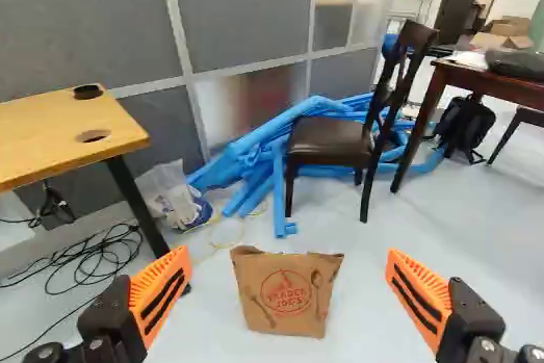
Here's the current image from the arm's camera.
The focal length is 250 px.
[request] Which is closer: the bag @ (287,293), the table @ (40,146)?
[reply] The table is nearer.
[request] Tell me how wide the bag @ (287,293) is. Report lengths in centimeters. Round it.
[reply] I'd put it at 33 centimeters.
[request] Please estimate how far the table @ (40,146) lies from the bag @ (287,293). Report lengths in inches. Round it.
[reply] It comes to 32 inches.
